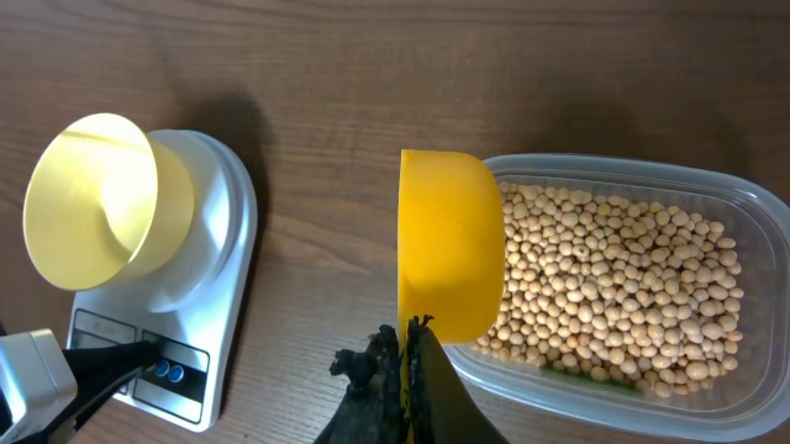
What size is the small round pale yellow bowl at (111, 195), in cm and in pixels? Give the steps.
Real size ~ 11.8 cm
Opposite edges: (51, 281), (154, 142)
Size in the image = sqrt((154 - 51)**2 + (281 - 142)**2) = 173 px
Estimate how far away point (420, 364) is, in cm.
7.5
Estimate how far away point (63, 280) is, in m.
0.26
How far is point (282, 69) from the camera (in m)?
0.34
